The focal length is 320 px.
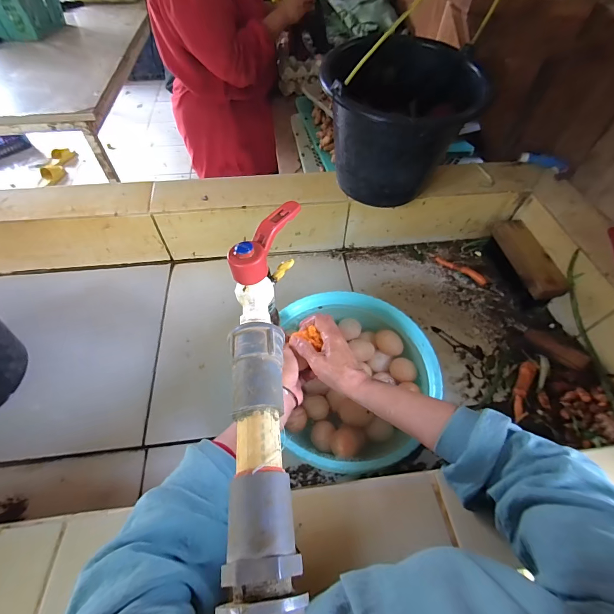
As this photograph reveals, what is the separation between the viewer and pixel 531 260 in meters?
0.632

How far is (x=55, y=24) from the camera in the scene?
1.708 metres

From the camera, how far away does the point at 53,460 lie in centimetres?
50.8

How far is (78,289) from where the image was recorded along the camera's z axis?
640 millimetres

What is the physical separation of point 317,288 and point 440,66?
0.460 meters

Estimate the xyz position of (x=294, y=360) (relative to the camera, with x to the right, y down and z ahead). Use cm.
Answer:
(-1.7, 7.1, 43.0)

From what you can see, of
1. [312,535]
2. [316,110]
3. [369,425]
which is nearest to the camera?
[312,535]

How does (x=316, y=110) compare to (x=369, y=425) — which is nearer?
(x=369, y=425)

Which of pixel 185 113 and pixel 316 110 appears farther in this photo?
pixel 185 113

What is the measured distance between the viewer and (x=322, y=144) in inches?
33.96

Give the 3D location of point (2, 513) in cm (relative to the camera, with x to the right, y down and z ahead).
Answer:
(-43.9, 29.8, 46.4)

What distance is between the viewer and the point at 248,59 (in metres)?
0.905

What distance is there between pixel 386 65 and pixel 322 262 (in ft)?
1.300

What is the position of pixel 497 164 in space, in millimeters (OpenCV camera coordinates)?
(434, -326, 735)

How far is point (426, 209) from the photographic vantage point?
2.254 feet

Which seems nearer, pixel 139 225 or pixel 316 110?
pixel 139 225

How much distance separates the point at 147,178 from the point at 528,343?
2.339 metres

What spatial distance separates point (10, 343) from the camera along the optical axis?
0.534 meters

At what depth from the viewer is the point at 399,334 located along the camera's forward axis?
553 mm

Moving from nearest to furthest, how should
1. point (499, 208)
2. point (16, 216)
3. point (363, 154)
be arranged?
point (363, 154), point (16, 216), point (499, 208)

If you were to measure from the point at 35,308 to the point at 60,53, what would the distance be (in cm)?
187.6

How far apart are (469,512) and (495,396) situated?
279 mm

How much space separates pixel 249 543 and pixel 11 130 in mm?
1770
